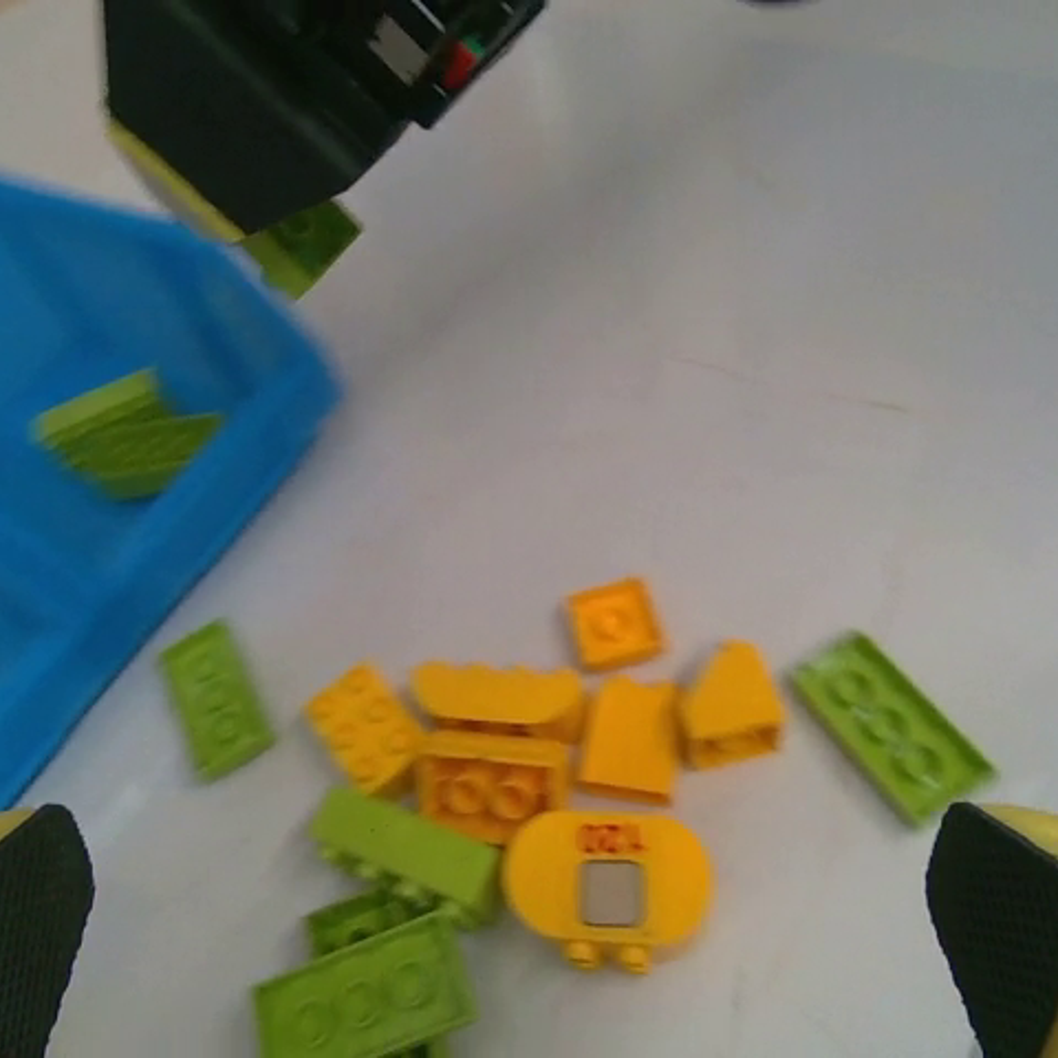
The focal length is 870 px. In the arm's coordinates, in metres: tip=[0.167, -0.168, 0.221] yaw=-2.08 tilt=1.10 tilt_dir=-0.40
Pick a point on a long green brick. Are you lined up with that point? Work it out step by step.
Long green brick: at (373, 838)
Spot straight below the gripper: (644, 1051)
Offset right in the image ≈ -0.080 m
Offset up in the image ≈ 0.059 m
Image right, in the arm's axes = (cos(yaw), sin(yaw)) = (cos(-2.08), sin(-2.08)) = (-0.487, -0.873)
Image up, in the arm's axes = (-sin(yaw), cos(yaw)) = (0.873, -0.487)
Move = offset right · image right + offset up · image up = -0.080 · (-0.487, -0.873) + 0.059 · (0.873, -0.487) = (0.090, 0.041) m
Goal = tip + move = (0.167, -0.168) + (0.090, 0.041) = (0.257, -0.127) m
Distance to move = √(0.090² + 0.041²) = 0.099 m
Lined up (within 0.02 m)? 0.099 ≥ 0.02, so no
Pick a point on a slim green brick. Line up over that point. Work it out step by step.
Slim green brick: at (128, 397)
Spot straight below the gripper: (644, 1051)
Offset right in the image ≈ -0.226 m
Offset up in the image ≈ 0.284 m
Image right, in the arm's axes = (cos(yaw), sin(yaw)) = (cos(-2.08), sin(-2.08)) = (-0.487, -0.873)
Image up, in the arm's axes = (-sin(yaw), cos(yaw)) = (0.873, -0.487)
Move = offset right · image right + offset up · image up = -0.226 · (-0.487, -0.873) + 0.284 · (0.873, -0.487) = (0.358, 0.059) m
Goal = tip + move = (0.167, -0.168) + (0.358, 0.059) = (0.525, -0.109) m
Distance to move = √(0.358² + 0.059²) = 0.363 m
Already lined up (within 0.02 m)? 0.363 ≥ 0.02, so no
